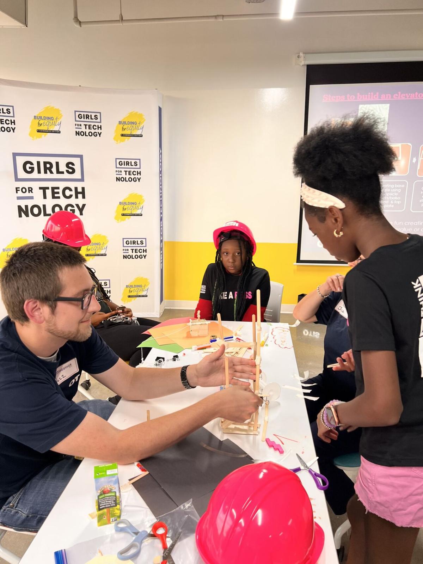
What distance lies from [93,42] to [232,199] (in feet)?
9.41

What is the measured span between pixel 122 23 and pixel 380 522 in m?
5.57

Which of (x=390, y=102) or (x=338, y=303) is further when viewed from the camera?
(x=390, y=102)

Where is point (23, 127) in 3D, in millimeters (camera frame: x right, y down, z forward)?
(-2310, -1894, 4477)

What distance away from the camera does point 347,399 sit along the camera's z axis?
2.02 meters

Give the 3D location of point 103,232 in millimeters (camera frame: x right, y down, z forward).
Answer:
(-1463, -666, 4934)

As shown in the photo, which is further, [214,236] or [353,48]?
[353,48]

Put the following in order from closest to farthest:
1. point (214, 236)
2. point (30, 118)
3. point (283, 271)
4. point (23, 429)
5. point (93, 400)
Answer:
point (23, 429) → point (93, 400) → point (214, 236) → point (30, 118) → point (283, 271)

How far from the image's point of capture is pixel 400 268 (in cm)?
105

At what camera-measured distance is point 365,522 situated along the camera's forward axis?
4.19 feet

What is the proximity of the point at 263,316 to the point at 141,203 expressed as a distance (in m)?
2.71

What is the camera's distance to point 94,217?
16.0 ft

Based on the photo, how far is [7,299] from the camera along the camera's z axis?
1316mm

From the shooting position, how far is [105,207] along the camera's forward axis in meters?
4.88

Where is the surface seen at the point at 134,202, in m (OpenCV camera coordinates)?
(-1.04, -1.07, 4.92)

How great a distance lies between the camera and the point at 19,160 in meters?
4.52

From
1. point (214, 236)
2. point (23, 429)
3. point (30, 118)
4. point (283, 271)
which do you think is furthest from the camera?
point (283, 271)

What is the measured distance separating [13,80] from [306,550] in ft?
19.2

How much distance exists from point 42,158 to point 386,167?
14.8 ft

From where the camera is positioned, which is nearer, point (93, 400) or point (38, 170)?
point (93, 400)

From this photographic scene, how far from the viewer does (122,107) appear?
15.3 feet

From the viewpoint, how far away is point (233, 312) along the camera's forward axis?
118 inches

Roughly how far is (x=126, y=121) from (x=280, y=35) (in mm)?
2319
